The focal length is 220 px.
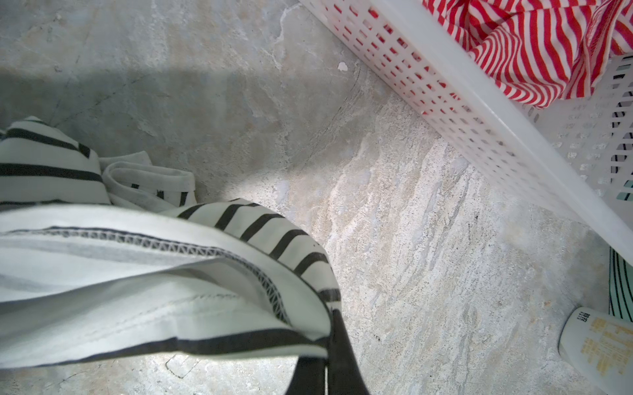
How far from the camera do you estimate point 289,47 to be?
182 millimetres

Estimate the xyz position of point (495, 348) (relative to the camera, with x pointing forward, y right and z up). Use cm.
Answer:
(24.3, 18.6, -15.8)

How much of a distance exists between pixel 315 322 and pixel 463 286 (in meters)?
0.223

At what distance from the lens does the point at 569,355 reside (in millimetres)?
248

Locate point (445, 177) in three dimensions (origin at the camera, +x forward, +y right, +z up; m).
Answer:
(0.217, 0.117, 0.016)

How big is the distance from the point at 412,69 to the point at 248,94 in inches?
4.83

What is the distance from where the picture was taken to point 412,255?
0.216 m

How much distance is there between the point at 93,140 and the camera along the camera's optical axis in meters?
0.162

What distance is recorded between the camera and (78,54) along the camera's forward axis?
0.514ft

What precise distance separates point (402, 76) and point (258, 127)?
11.4cm

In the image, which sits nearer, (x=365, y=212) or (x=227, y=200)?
(x=227, y=200)

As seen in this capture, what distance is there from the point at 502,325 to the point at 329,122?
0.274 m

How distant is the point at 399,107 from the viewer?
0.668ft

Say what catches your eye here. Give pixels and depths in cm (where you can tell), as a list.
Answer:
- white basket [480,113]: 10.5 cm
- striped cloth [137,273]
- white bottle [596,349]

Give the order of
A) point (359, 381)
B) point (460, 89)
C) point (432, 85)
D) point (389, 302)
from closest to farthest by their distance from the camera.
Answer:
point (359, 381) < point (460, 89) < point (432, 85) < point (389, 302)

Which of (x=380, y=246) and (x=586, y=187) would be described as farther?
(x=380, y=246)

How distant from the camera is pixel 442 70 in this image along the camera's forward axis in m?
0.099

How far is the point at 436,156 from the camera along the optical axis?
21.4 cm
